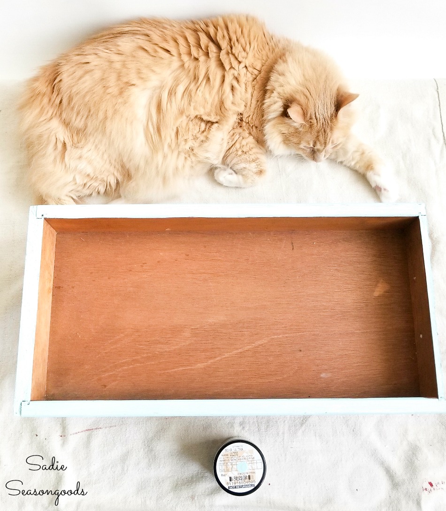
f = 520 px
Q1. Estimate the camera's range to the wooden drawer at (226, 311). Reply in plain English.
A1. The range from the camera to the wooden drawer at (226, 311) is 65.5 centimeters.

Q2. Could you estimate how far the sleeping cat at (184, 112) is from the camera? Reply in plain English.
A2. The z-distance from the camera to the sleeping cat at (184, 112) is 71.9 centimeters.

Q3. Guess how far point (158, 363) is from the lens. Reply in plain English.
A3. In camera coordinates, point (158, 363) has a depth of 64.1 centimeters.

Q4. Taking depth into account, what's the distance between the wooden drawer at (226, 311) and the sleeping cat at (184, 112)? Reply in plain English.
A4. The Euclidean distance from the wooden drawer at (226, 311) to the sleeping cat at (184, 112) measures 28.0 centimeters.

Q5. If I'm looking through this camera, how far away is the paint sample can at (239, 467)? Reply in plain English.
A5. From the viewpoint of this photo, the paint sample can at (239, 467) is 70.0 centimeters away.

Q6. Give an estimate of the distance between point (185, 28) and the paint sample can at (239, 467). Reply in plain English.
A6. The estimated distance from the paint sample can at (239, 467) to point (185, 28) is 59.4 centimeters.

